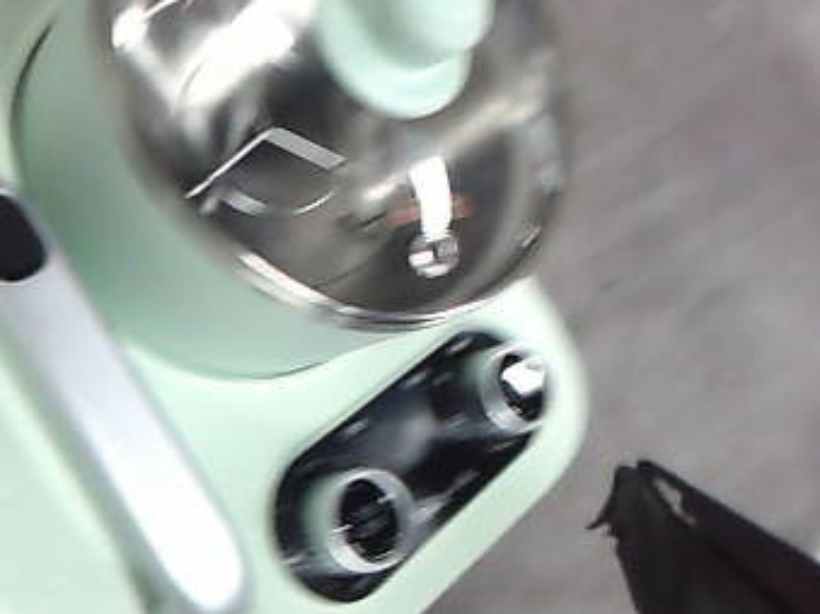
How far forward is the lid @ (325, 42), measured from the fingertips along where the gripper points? 0.185 m
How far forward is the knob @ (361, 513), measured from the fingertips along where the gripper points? 0.193 m
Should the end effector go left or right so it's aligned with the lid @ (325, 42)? right
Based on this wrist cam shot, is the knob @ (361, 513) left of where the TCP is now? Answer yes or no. no
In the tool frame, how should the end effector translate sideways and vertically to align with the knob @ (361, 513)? right: 0.028 m / down: 0.135 m
